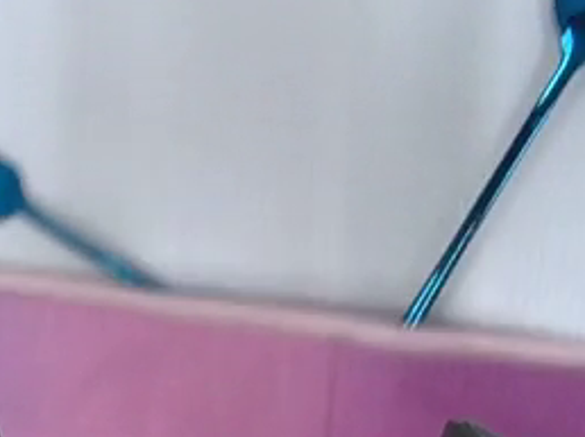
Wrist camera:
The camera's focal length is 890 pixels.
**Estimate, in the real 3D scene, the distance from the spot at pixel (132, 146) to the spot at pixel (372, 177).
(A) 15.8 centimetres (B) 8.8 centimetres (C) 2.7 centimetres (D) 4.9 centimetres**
B

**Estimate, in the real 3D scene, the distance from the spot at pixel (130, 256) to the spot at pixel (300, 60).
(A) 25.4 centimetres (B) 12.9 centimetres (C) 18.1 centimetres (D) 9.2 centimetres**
D

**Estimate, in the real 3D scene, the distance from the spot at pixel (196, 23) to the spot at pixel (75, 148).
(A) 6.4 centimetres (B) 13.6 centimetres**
A

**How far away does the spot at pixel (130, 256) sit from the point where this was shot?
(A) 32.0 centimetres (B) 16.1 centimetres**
A

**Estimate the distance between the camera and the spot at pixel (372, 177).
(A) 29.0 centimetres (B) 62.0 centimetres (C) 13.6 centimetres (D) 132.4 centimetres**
A

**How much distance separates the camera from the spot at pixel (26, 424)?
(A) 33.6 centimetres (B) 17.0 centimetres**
A

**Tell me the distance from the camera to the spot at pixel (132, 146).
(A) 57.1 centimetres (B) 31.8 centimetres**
B

